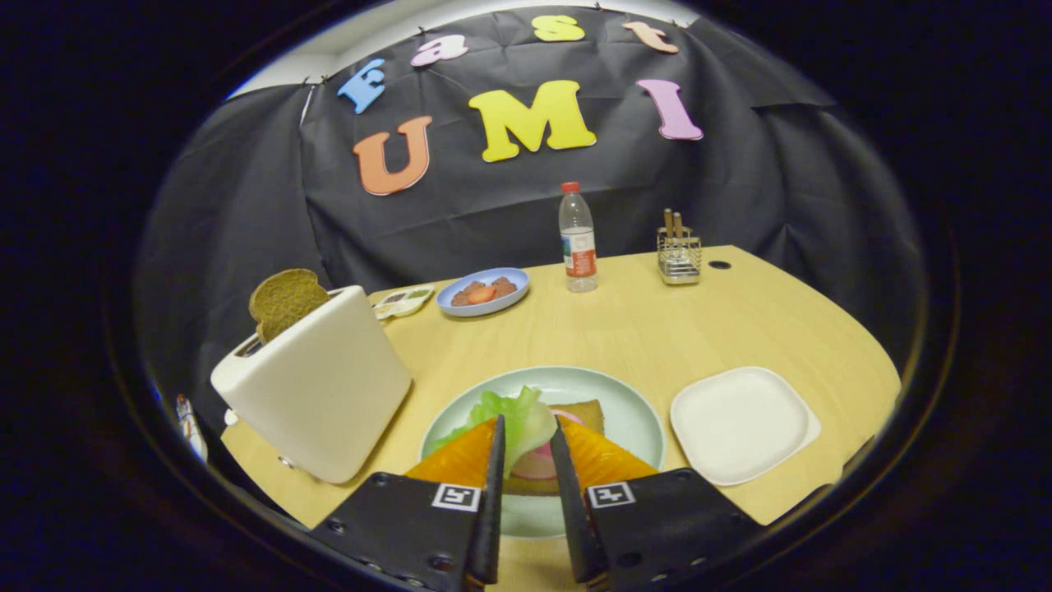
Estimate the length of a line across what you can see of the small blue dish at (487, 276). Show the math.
Real size ≈ 21.3 cm
Edges: (440, 307), (528, 277)
Apparent size = √((528 − 440)² + (307 − 277)²) = 93 px
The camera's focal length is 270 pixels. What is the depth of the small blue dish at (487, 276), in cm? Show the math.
Depth = focal length × real size ÷ apparent size = 270 × 21.3 ÷ 93 = 61.8 cm
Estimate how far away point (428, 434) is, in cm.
19.5
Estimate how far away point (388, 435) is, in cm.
23.0
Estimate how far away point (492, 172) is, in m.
0.718
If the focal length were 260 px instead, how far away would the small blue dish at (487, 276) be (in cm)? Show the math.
Depth = focal length × real size ÷ apparent size = 260 × 21.3 ÷ 93 = 59.5 cm
